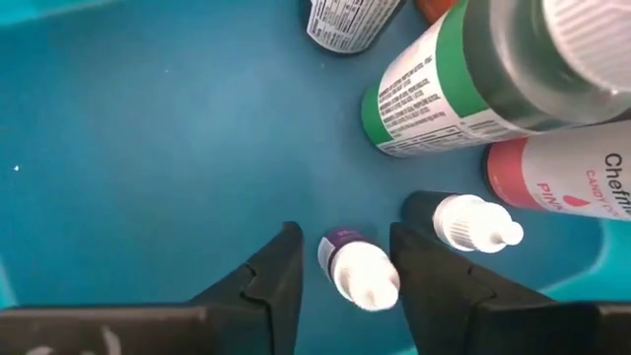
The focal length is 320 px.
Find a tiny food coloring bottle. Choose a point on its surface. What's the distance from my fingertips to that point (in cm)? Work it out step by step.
Where the fingertips would meet: at (347, 233), depth: about 10.9 cm
Tiny food coloring bottle: at (357, 270), depth: about 8.6 cm
Ahead = object depth - fingertip depth = 8.6 - 10.9 = -2.3 cm
Right of the fingertips: about 0.1 cm
Down from the fingertips: about 0.6 cm
Straight-line distance = sqrt(ahead^2 + right^2 + down^2) = sqrt((-2.3)^2 + 0.1^2 + 0.6^2) = 2.4 cm
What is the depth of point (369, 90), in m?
0.121
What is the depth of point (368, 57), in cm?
12.7
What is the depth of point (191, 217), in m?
0.120
